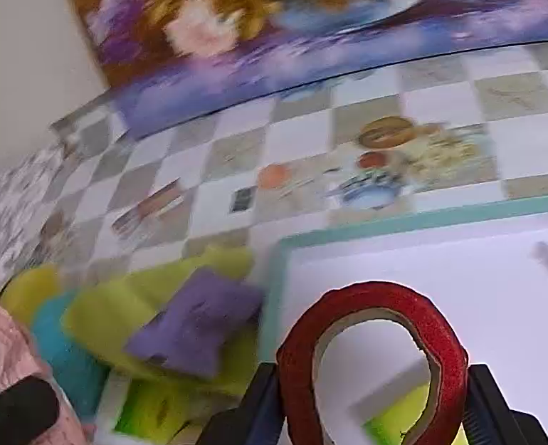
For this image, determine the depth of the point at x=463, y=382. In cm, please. 10.0 cm.
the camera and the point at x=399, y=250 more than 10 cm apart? yes
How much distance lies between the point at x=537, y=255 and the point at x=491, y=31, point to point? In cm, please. roughly 25.3 cm
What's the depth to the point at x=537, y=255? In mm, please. 235 mm or so.
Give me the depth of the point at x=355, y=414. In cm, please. The camera is 23.1 cm from the point at x=355, y=414.
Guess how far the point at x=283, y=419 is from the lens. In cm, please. It's roughly 11.5 cm from the lens.
